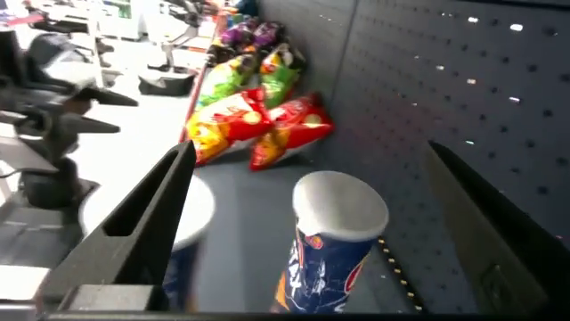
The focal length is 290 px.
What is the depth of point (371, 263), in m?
0.417
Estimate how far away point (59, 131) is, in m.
0.448
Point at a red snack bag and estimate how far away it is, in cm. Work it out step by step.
Pixel: (304, 125)
Edges: (253, 147), (323, 110)
Span in the image = √((323 − 253)² + (147 − 110)²) = 79 px
Real span ≈ 17.6 cm
Distance = focal length × real span / span in the image = 290 × 17.6 / 79 = 64.6 cm
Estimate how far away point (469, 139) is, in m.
0.296
